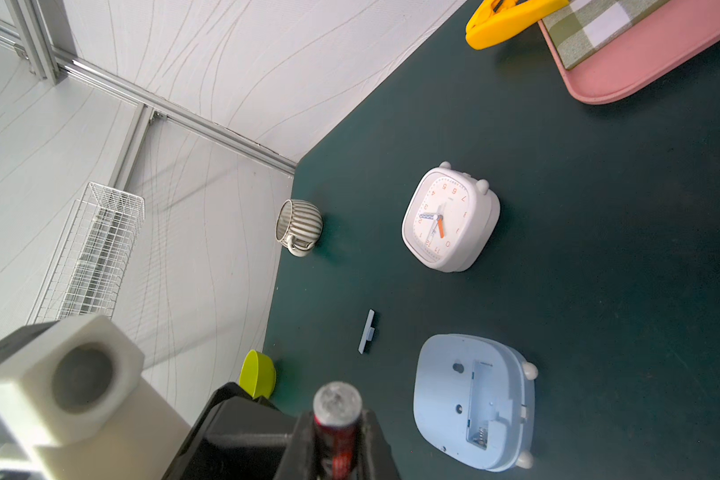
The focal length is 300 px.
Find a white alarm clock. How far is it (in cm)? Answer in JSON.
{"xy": [454, 208], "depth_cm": 29.4}
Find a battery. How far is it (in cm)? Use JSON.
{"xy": [336, 397], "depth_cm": 8.4}
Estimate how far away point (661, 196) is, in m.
0.20
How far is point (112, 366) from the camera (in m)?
0.10
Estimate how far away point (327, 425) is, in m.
0.08
